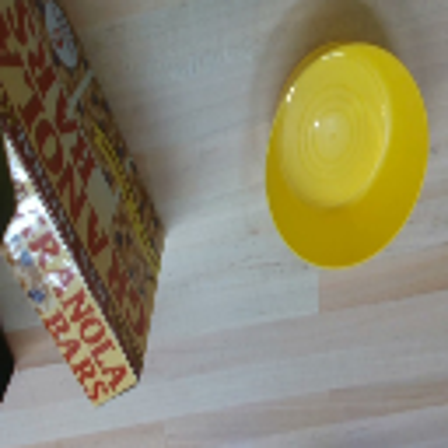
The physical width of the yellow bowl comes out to 0.111 meters.
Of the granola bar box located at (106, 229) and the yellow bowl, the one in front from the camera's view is the granola bar box.
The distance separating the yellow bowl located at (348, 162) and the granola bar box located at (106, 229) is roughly 0.185 meters.
